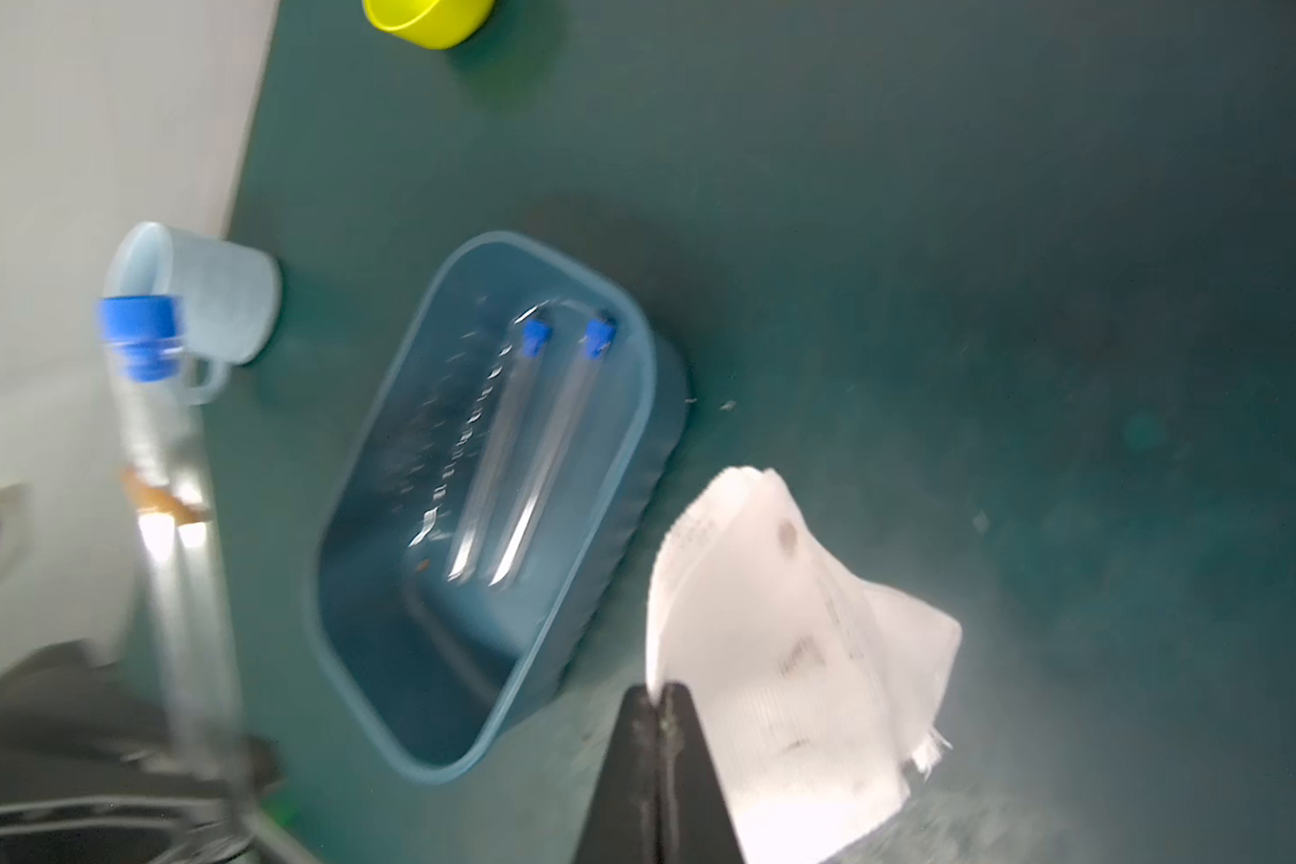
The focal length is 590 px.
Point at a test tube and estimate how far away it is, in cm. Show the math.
Location: (590, 350)
Endpoints: (497, 585), (604, 318)
Size in the image = √((604 - 497)² + (585 - 318)²) = 288 px
Actual size ≈ 16.5 cm
Distance from the camera = focal length × actual size / size in the image = 590 × 16.5 / 288 = 33.8 cm
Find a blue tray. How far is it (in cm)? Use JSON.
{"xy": [443, 660], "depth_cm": 35.7}
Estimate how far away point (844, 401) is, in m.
0.288
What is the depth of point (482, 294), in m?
0.361
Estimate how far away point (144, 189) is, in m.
0.564
